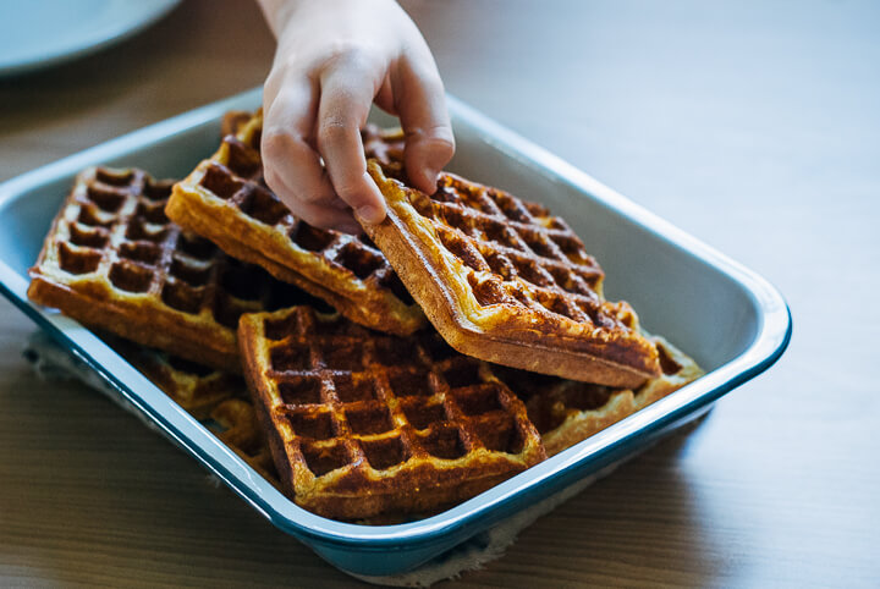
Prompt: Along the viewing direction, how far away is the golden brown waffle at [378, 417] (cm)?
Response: 48

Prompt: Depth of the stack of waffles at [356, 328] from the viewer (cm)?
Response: 51

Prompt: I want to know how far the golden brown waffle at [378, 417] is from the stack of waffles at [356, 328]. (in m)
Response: 0.04

